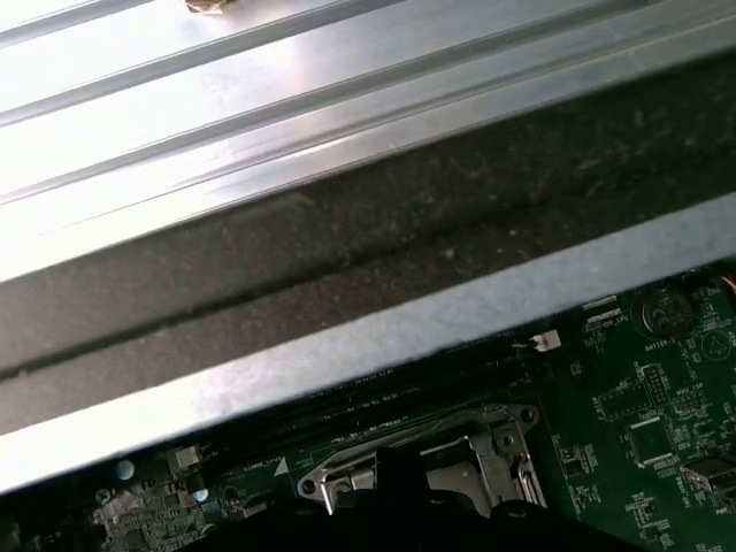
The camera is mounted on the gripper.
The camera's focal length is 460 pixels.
Which lies at the greater depth: the spot at 538,438 or the spot at 705,189? Answer: spot at 538,438
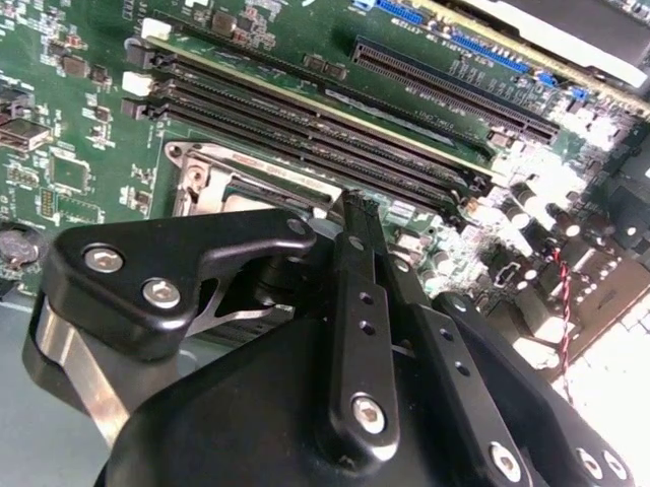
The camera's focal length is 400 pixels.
Which lies at the greater depth: the spot at 611,287 or the spot at 166,95? Answer: spot at 611,287
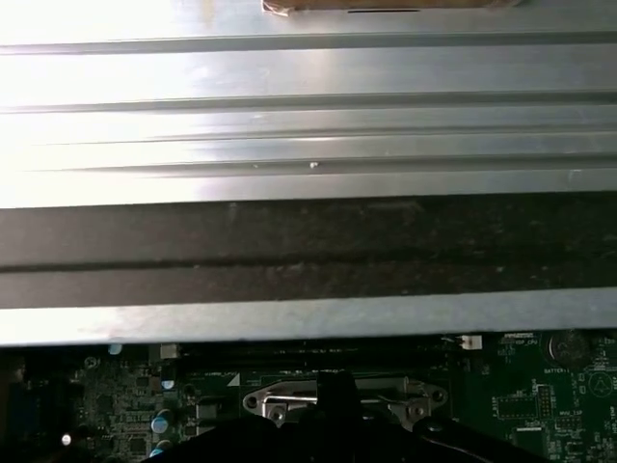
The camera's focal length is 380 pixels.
Which lies at the greater depth: the spot at 59,360 or the spot at 558,307? Answer: spot at 59,360
